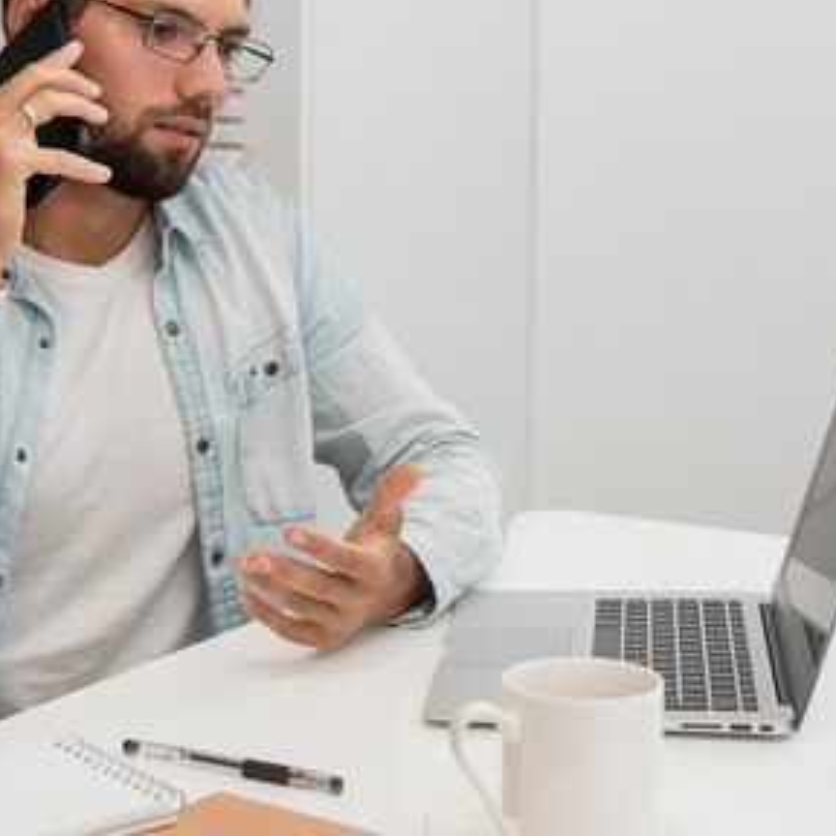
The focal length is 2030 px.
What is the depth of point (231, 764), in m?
1.235
